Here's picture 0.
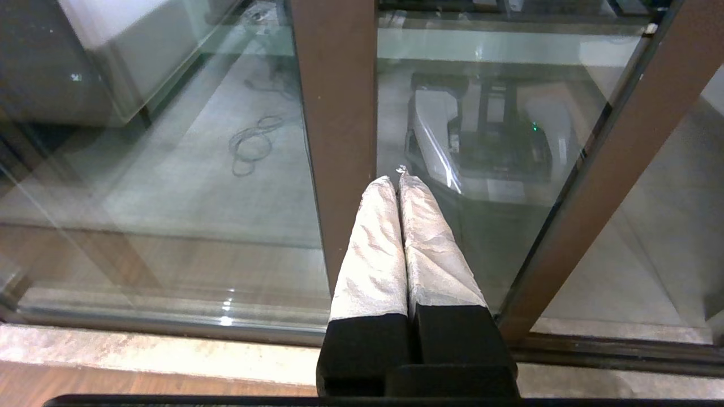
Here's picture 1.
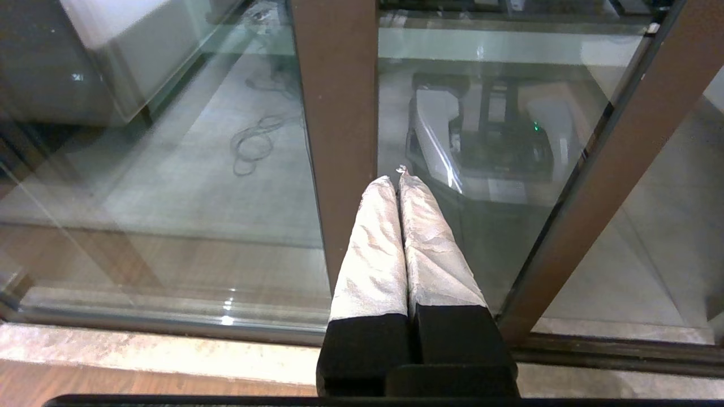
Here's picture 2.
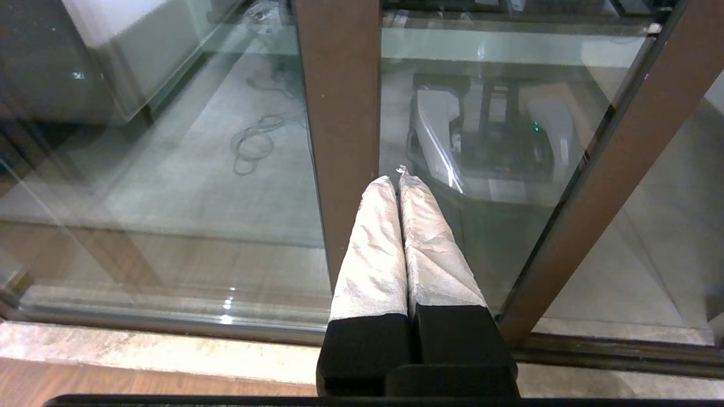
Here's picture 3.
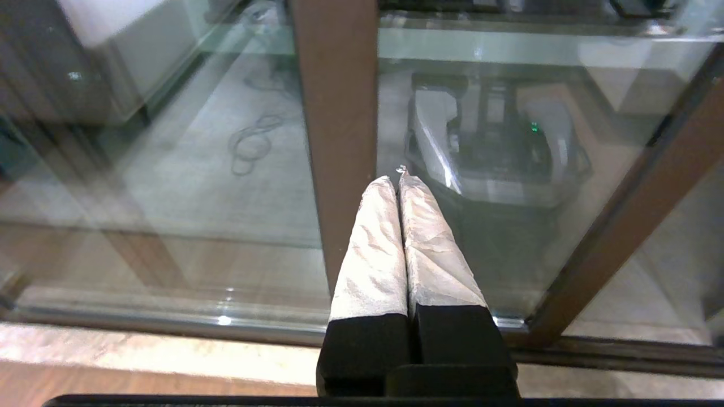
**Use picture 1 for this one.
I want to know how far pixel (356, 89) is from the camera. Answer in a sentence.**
I'd estimate 38.0 centimeters.

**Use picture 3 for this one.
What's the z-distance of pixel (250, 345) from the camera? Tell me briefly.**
About 92.8 centimeters from the camera.

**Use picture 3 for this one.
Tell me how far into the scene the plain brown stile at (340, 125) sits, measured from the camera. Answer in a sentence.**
It's about 41.2 centimeters away.

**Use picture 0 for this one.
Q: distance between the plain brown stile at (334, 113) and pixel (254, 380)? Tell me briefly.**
Roughly 73.4 centimeters in a straight line.

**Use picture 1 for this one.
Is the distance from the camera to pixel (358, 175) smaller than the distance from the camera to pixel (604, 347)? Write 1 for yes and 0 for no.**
1

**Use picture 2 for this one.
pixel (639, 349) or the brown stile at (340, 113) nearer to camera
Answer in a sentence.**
It looks like the brown stile at (340, 113) is nearer.

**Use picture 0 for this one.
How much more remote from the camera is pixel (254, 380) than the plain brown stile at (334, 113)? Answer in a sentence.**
It's 47.2 centimeters deeper.

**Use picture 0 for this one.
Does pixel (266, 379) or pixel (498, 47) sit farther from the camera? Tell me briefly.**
Farther: pixel (266, 379)

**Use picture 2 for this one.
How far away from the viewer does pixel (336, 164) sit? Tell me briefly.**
Close to 45.6 centimeters.

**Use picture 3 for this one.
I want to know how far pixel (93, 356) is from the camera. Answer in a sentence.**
The depth is 92.3 centimeters.

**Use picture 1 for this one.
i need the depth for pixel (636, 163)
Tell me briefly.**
50.7 centimeters.

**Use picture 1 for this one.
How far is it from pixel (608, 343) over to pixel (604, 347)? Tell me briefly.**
Just about 1.7 centimeters.

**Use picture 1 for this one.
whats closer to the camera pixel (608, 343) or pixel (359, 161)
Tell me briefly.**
pixel (359, 161)

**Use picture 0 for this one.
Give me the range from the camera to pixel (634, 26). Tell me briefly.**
38.6 centimeters.

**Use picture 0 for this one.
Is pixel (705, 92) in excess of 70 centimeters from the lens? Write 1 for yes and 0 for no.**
0

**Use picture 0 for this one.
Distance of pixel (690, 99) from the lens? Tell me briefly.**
43.6 centimeters from the camera.

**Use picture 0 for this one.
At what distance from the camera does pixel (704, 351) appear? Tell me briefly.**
92.0 centimeters from the camera.

